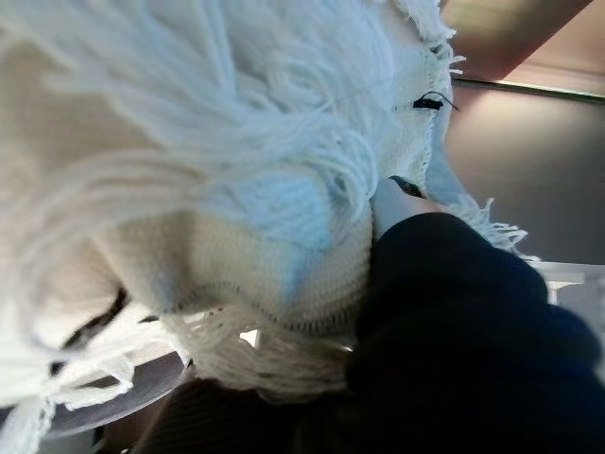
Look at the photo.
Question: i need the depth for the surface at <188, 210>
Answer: 0.066 meters

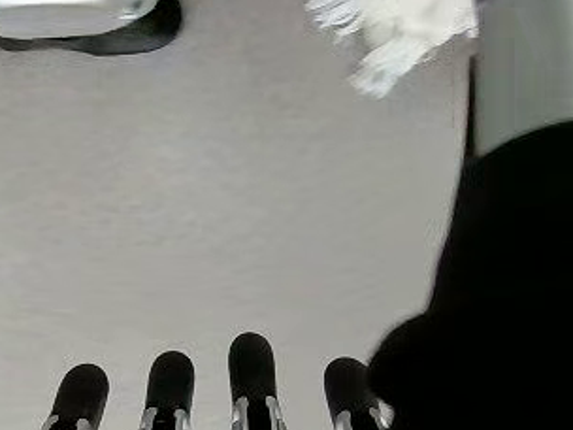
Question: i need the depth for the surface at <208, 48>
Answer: 0.612 meters

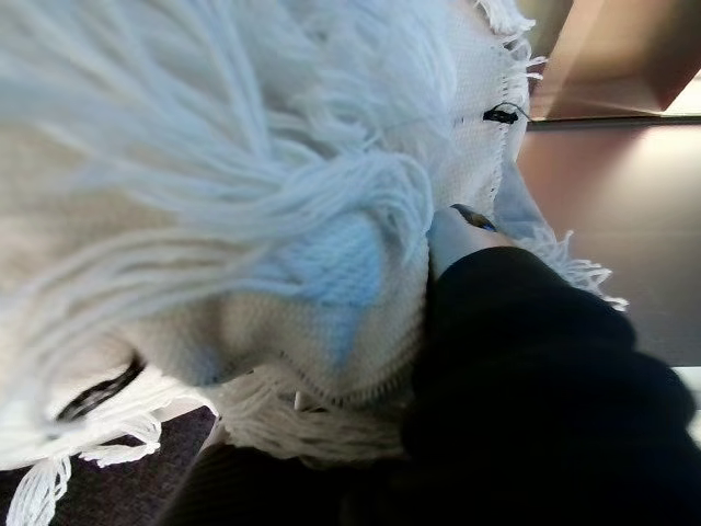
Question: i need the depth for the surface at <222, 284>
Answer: 0.066 meters

